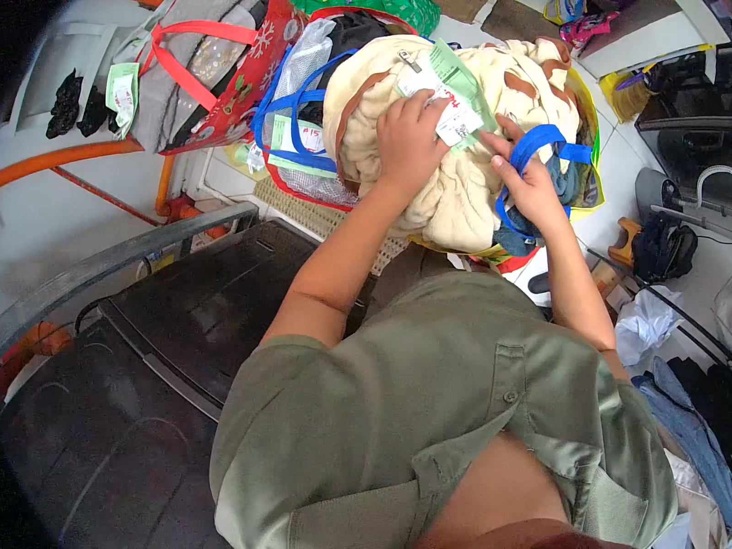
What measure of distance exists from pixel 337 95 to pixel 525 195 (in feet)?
1.044

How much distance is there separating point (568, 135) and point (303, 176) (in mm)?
496

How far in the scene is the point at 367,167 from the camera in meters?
0.398

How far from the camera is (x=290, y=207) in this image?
1234 millimetres

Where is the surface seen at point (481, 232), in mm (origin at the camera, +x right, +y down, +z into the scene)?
(172, -64, 393)

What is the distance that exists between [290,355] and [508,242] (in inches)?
13.43

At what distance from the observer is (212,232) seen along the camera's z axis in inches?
54.41

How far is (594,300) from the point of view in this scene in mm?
254

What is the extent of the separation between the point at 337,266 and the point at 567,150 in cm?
38.1

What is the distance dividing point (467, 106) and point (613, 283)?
1.114 m

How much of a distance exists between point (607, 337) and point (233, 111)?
677 mm

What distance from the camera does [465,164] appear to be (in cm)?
34.5

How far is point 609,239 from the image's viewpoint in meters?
0.996

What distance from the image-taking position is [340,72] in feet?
1.181

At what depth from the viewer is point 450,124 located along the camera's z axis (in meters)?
0.308

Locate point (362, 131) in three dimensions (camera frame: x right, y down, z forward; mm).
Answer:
(-10, -199, 358)

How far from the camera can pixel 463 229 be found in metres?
0.397

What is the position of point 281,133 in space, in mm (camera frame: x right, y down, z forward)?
(-166, -263, 465)
